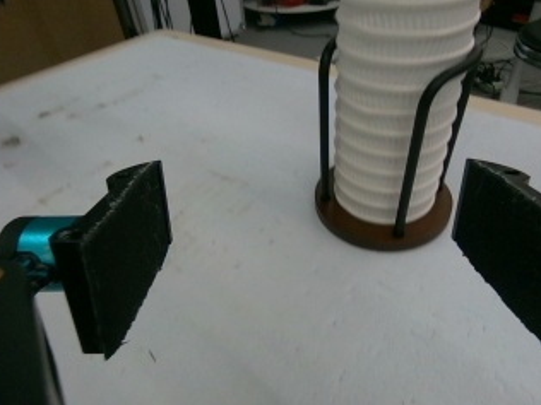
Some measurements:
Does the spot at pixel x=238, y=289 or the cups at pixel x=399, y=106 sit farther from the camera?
The spot at pixel x=238, y=289

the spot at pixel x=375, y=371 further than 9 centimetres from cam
Yes

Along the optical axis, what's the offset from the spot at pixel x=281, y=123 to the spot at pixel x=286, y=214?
-11.2 centimetres

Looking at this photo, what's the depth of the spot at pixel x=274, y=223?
29.7 centimetres

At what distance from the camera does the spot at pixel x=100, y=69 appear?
59.9 centimetres

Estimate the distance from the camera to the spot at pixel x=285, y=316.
23.2 centimetres

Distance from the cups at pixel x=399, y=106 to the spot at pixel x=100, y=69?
54.6 centimetres

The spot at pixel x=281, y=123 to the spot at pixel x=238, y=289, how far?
22.2 centimetres

